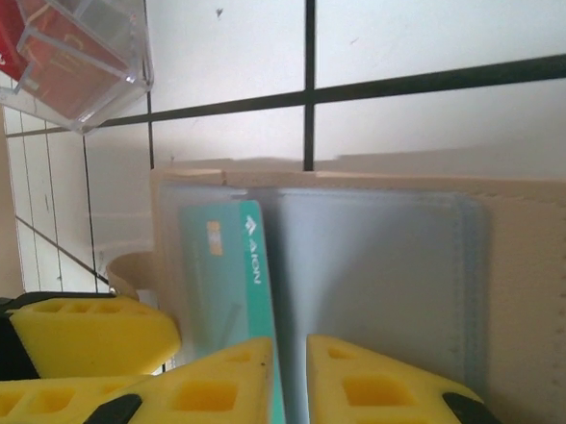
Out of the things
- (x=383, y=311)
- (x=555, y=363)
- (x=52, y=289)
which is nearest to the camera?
(x=555, y=363)

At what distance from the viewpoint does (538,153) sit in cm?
6.6

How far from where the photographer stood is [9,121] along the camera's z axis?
43.5 cm

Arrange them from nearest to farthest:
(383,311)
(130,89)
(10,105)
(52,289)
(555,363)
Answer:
(555,363) < (383,311) < (130,89) < (10,105) < (52,289)

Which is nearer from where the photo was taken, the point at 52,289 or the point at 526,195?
the point at 526,195

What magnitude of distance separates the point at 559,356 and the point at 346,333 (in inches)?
1.68

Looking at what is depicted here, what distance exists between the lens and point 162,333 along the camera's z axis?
151 mm

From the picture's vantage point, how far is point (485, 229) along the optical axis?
0.069 metres

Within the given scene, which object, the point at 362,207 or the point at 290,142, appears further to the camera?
the point at 290,142

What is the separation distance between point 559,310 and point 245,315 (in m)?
0.078

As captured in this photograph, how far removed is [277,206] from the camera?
0.106m

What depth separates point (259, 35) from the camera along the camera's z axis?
11.5cm

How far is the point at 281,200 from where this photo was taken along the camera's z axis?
105mm

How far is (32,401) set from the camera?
3.86 inches

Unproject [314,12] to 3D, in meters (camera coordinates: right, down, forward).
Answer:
(0.008, -0.052, 0.099)

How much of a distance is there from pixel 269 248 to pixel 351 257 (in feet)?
0.094

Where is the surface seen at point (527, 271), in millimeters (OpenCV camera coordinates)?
(42, 10, 65)

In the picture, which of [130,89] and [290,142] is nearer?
[290,142]

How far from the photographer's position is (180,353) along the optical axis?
6.28 inches

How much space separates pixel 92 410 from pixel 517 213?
0.107 metres

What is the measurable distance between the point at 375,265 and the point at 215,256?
60 millimetres

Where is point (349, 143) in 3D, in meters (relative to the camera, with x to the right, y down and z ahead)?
(0.017, -0.017, 0.095)
